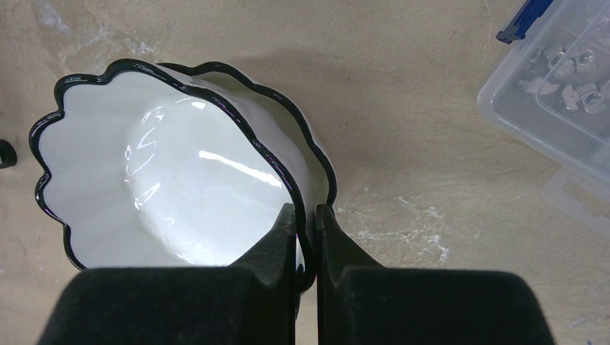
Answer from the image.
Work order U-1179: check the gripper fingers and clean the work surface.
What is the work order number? The work order number is U-1179.
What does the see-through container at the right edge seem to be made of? Clear plastic
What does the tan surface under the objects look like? It is mottled, with whitish smudges and streaks in places.
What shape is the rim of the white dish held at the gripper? The rim is wavy, with a series of rounded scallops.
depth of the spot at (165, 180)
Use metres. 0.169 m
